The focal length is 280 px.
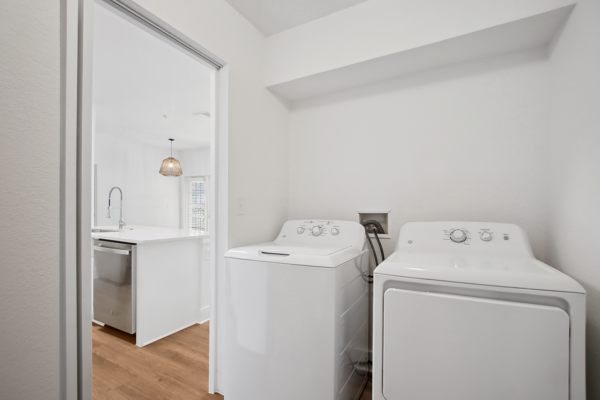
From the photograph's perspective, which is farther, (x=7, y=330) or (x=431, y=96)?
(x=431, y=96)

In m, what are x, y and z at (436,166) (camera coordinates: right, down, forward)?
(0.85, -0.21, 1.74)

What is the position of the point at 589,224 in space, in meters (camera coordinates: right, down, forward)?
(1.08, 0.09, 1.03)

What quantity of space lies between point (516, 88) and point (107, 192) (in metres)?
5.54

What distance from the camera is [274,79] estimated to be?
1.94 m

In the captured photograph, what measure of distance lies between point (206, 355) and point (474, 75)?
258 cm

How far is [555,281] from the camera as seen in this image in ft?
2.80

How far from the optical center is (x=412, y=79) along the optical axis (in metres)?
1.82

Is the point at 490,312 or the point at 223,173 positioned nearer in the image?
the point at 490,312

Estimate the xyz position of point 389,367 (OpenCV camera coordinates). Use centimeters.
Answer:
(33, 61, 101)

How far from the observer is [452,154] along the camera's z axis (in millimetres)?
1697

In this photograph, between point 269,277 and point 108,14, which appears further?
point 108,14

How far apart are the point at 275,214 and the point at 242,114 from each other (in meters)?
0.74

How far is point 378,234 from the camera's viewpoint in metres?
1.88

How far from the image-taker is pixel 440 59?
163 centimetres

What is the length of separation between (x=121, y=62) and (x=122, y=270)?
5.65 ft

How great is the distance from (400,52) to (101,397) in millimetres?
2549

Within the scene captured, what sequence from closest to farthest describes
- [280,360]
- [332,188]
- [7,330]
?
1. [7,330]
2. [280,360]
3. [332,188]

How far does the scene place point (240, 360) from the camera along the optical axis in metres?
1.38

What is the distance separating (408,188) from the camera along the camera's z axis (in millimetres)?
1818

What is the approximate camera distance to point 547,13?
4.06 feet

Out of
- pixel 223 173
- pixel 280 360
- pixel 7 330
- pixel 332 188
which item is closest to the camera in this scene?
pixel 7 330

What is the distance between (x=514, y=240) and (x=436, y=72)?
1.09 metres
